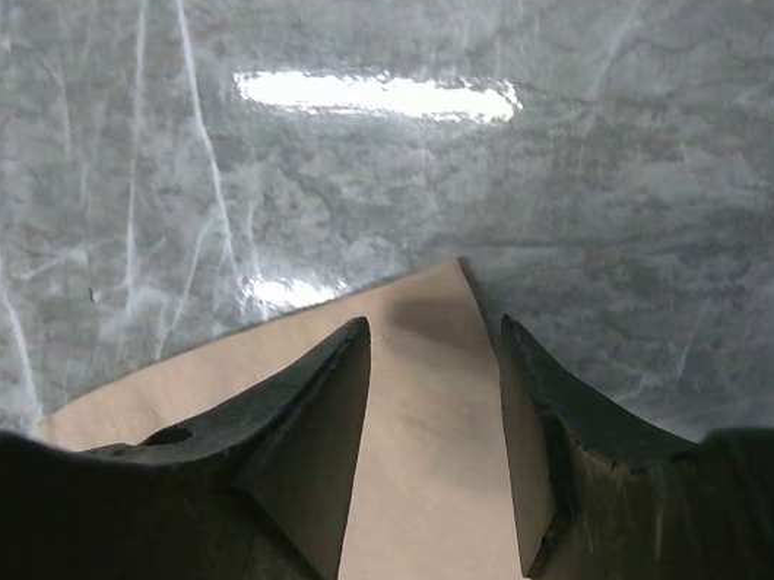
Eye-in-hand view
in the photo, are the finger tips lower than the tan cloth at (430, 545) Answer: No.
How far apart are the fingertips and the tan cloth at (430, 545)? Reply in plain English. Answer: The tan cloth at (430, 545) is located 8.0 centimeters from the end effector's fingertips.
